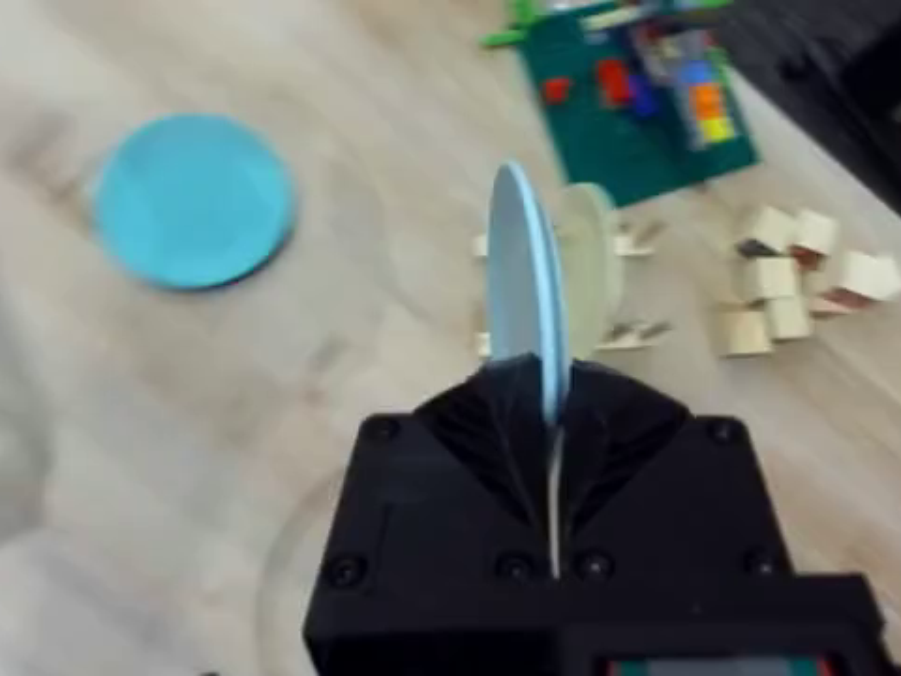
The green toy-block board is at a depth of 20.6 inches.
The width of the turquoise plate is 4.6 inches.
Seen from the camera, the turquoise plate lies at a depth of 17.4 inches.
